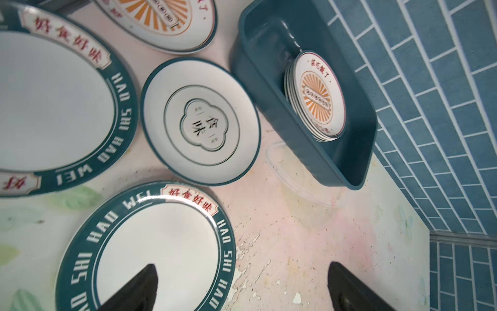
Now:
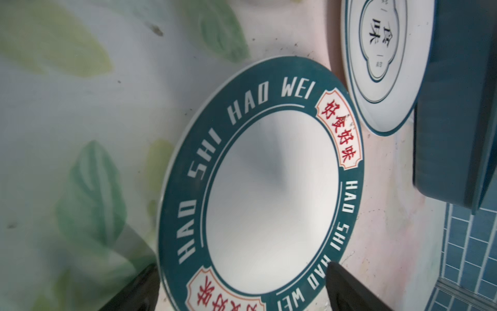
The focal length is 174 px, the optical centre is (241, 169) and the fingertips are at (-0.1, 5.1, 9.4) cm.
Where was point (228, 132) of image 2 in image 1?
[95, 247]
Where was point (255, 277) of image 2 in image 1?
out of view
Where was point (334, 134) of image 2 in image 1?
[189, 201]
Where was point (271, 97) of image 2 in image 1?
[119, 214]
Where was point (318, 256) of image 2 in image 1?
[215, 282]
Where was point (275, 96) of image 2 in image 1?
[122, 212]
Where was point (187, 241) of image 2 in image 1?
out of view
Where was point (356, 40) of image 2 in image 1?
[183, 142]
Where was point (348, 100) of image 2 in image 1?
[182, 184]
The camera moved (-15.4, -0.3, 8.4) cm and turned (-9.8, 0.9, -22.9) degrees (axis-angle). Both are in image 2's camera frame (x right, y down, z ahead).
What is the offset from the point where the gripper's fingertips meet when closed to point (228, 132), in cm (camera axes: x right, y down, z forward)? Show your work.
Same point in image 1: (95, 247)
Lens distortion: small
Corrected for the turn = (95, 247) rotated by (9.8, -0.9, 22.9) degrees = (82, 154)
Parallax in x = 82 - 228 = -146 px
Pixels from centre = 82 - 241 = -159 px
Depth = (focal length * move right - pixels from centre * move ahead) / parallax = (174 * (-15.4) - (-159) * 8.4) / (-146) = (-2679.6 - (-1335.6)) / (-146) = -1344 / (-146) = 9.2 cm
Right of the camera ~ -0.7 cm
Down from the camera ~ -1.8 cm
From the fingertips = (right, down, depth) - fingertips = (-0.7, -1.8, 9.2) - (-0.1, 5.1, 9.4) = (-0.6, -6.9, -0.2) cm
Between the fingers? no
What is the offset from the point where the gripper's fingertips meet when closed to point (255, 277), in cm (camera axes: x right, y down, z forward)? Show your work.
Same point in image 1: out of view, so can't triangulate
Depth ~ 12.8 cm
Right of the camera ~ 1.0 cm
Down from the camera ~ 7.3 cm
From the fingertips = (right, down, depth) - fingertips = (1.0, 7.3, 12.8) - (-0.1, 5.1, 9.4) = (1.1, 2.2, 3.4) cm
Between the fingers? no
